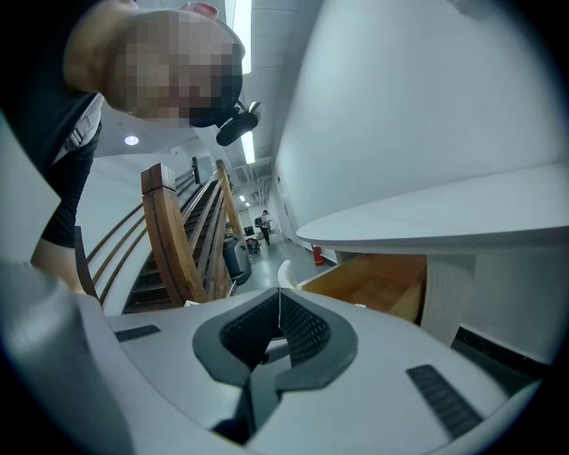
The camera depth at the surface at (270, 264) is 2.74 meters.
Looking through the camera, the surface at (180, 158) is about 3.54 meters away.
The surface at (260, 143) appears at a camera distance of 2.87 meters.
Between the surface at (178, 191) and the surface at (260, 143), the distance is 2.52 meters.
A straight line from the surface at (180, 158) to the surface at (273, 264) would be 4.53 meters long.
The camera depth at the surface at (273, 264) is 2.70 meters.
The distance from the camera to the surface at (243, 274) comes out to 2.06 meters.
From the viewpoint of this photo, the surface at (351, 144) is 0.81 meters away.
